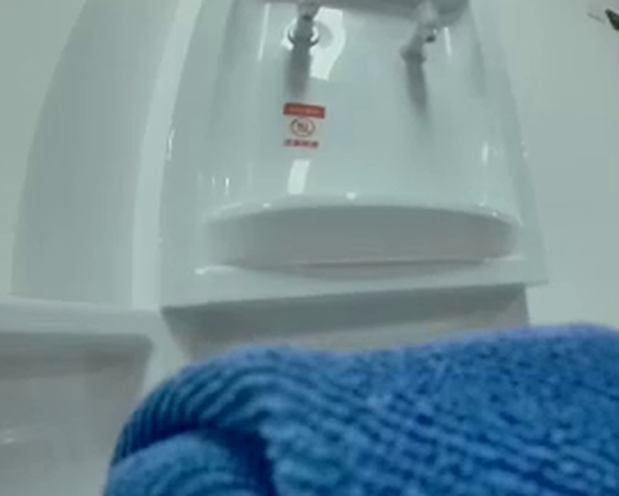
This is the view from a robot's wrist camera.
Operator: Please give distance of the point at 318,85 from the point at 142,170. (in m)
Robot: I get 0.362m.
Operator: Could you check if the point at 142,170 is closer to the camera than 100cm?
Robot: Yes.
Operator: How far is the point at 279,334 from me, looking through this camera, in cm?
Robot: That's 24.9cm.
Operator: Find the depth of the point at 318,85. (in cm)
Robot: 30.4cm or so.
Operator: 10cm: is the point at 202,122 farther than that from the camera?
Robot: Yes.
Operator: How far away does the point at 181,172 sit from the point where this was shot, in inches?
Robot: It's 9.6in away.
